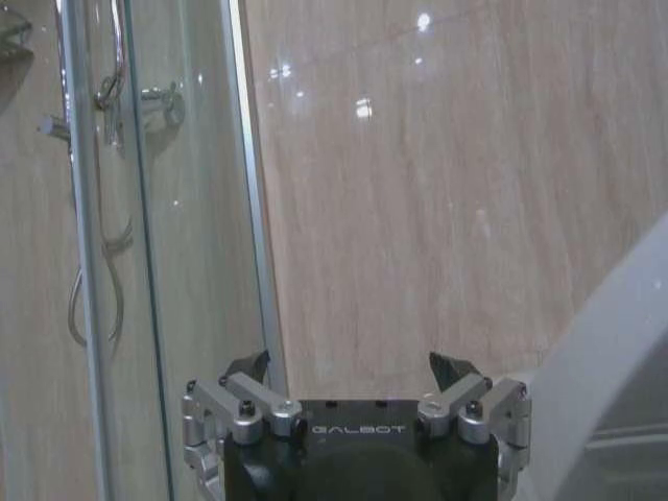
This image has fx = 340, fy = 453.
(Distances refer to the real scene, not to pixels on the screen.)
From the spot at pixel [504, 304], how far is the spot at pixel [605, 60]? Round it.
17 inches.
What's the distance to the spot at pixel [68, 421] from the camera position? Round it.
35 inches.
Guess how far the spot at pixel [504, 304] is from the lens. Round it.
28 inches.
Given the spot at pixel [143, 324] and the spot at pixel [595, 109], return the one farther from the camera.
The spot at pixel [595, 109].
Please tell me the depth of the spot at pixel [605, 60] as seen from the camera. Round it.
28 inches.
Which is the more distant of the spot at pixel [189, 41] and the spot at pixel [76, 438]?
The spot at pixel [76, 438].
